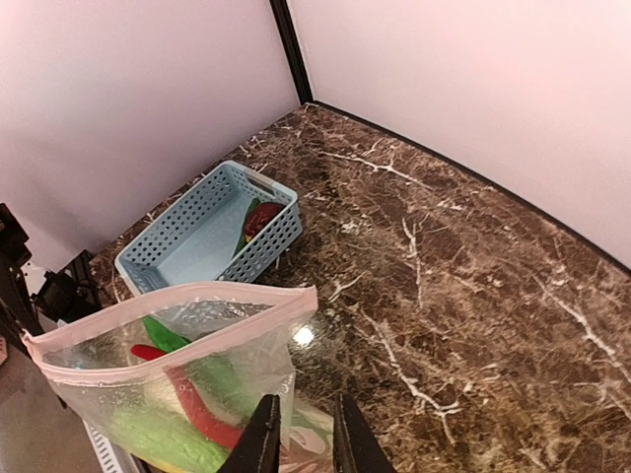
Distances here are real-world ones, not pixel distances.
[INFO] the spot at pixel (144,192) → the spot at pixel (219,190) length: 24.3 cm.
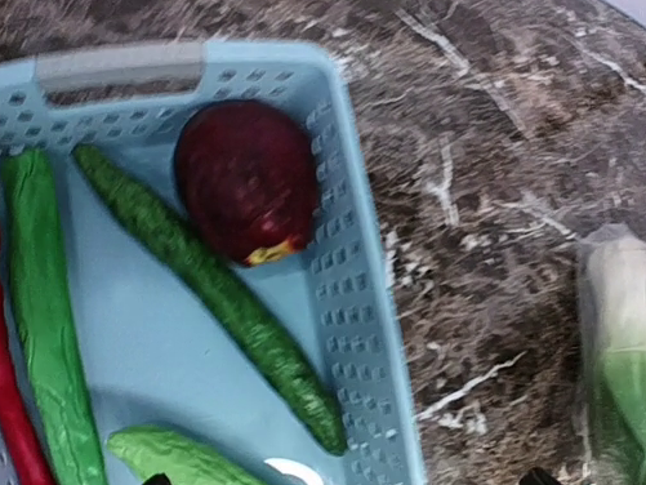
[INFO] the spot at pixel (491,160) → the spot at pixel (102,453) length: 34.2 cm.
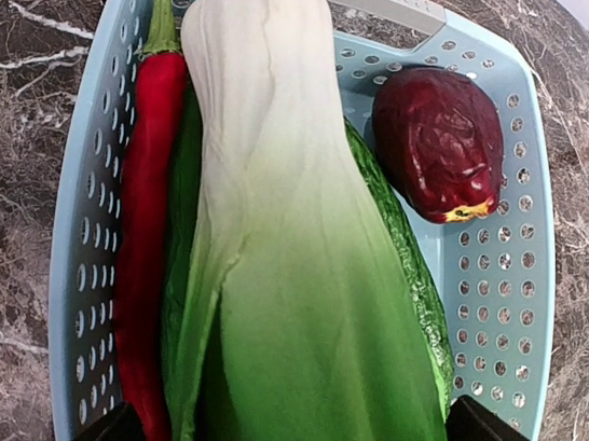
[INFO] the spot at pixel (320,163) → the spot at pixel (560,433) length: 39.0 cm.
